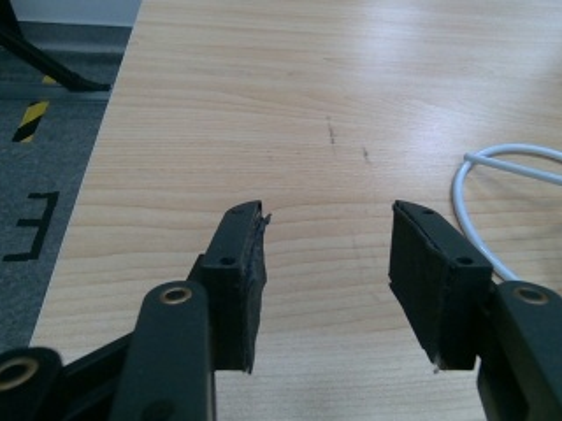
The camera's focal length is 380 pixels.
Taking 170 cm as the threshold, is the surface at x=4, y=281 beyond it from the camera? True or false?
false
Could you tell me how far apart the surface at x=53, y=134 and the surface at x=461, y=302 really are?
approx. 134.5 cm
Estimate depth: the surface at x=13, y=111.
approx. 122.7 cm
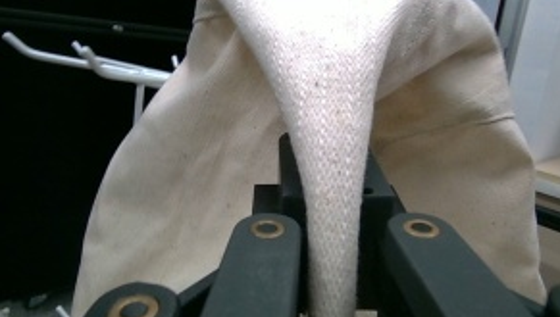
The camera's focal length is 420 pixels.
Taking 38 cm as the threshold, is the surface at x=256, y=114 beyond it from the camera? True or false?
false
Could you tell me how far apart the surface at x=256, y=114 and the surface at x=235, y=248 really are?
approx. 9.2 cm
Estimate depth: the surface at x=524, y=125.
approx. 126.0 cm
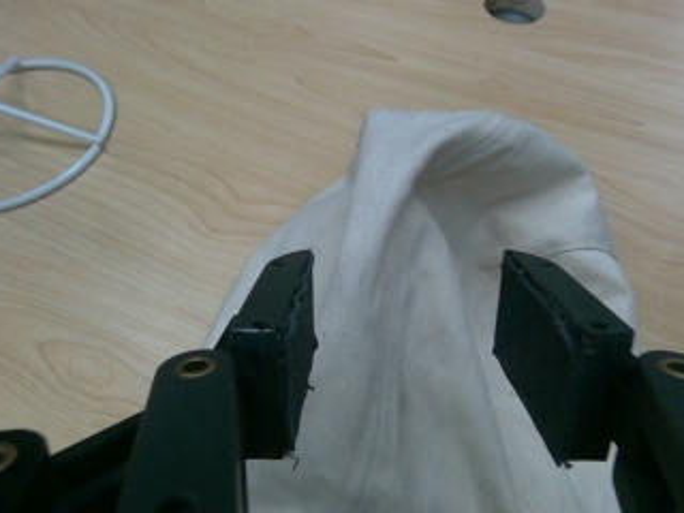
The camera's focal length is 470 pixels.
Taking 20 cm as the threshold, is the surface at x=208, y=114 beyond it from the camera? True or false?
true
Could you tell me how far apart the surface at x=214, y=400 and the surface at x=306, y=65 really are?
approx. 32.3 cm
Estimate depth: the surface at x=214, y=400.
approx. 6.1 cm
